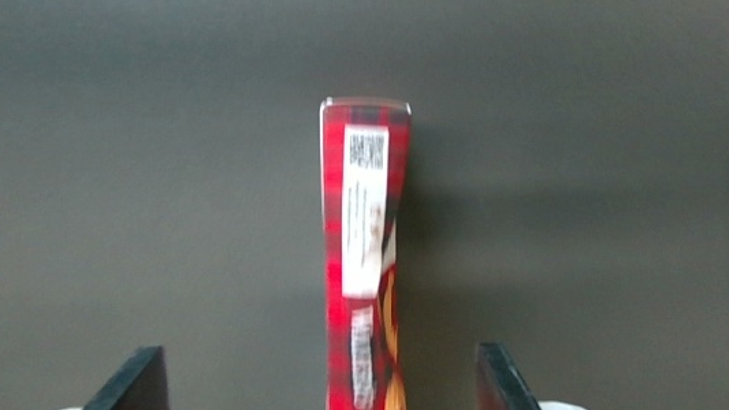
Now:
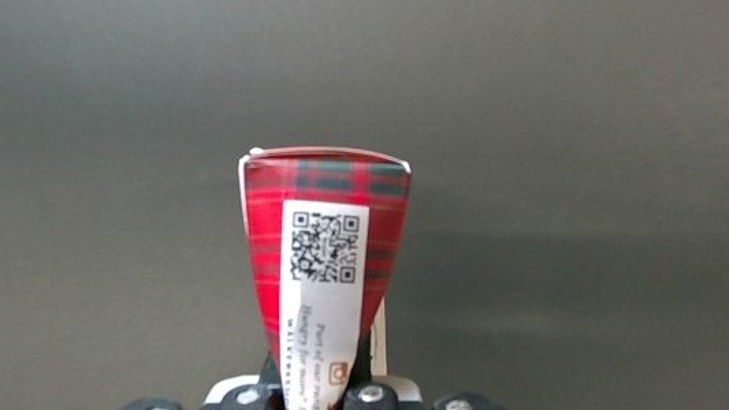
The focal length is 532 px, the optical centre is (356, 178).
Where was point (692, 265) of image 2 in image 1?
[632, 142]
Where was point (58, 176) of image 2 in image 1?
[132, 97]
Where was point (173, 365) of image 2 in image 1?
[234, 237]
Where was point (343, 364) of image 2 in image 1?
moved
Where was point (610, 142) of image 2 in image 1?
[567, 47]
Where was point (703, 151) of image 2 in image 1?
[641, 50]
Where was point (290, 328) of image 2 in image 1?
moved
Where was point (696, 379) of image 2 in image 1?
[633, 227]
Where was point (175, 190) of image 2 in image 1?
[225, 103]
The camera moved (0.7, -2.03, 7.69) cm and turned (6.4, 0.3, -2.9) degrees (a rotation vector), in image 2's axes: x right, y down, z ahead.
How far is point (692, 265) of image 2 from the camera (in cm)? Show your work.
In image 1: (632, 142)
Lens distortion: small
With the camera's turn undone = (632, 142) rotated by (-6.4, -0.3, 2.9) degrees = (628, 215)
Disparity in x = 628 - 692 = -64 px
Pixels from centre = 628 - 356 = 272 px
Depth = (focal length * move right - pixels from centre * move ahead) / disparity = (532 * 0.7 - 272 * 7.69) / (-64) = (372.4 - 2091.68) / (-64) = -1719.28 / (-64) = 26.9 cm
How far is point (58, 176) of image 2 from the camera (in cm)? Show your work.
In image 1: (132, 97)
Lens distortion: small
With the camera's turn undone = (132, 97) rotated by (-6.4, -0.3, 2.9) degrees = (134, 146)
Disparity in x = 134 - 58 = 76 px
Pixels from centre = 134 - 356 = -222 px
Depth = (focal length * move right - pixels from centre * move ahead) / disparity = (532 * 0.7 - (-222) * 7.69) / 76 = (372.4 - (-1707.18)) / 76 = 2079.58 / 76 = 27.4 cm
